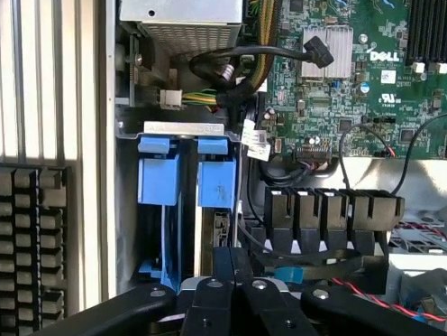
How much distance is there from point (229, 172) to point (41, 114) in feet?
0.802

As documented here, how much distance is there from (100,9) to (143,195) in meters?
0.227

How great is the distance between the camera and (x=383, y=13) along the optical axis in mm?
323

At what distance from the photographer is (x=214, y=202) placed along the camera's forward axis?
202 millimetres

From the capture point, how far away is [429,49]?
32.9 centimetres

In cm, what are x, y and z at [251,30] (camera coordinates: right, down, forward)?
(2.4, -12.2, 31.5)

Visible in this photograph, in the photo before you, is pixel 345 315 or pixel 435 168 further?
pixel 435 168

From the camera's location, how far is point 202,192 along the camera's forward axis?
20.1cm

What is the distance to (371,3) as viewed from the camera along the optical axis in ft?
1.054

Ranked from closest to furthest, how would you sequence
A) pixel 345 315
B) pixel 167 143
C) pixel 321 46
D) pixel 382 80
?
pixel 345 315
pixel 167 143
pixel 321 46
pixel 382 80

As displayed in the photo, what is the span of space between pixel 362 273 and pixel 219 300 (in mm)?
206

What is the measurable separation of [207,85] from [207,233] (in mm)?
163

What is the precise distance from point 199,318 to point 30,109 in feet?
1.090

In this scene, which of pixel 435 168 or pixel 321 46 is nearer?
pixel 321 46

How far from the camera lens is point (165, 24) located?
7.04 inches

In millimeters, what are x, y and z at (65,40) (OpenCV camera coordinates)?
(-155, -126, 335)

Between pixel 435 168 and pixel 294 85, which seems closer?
pixel 294 85

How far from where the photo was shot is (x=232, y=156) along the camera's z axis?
0.204m

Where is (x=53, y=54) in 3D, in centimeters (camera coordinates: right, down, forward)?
(-16.9, -11.2, 33.7)

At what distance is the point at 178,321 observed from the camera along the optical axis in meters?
0.100

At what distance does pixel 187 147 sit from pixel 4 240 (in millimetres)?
236

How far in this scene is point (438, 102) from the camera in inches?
13.25

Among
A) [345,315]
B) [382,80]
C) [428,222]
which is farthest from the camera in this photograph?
[428,222]
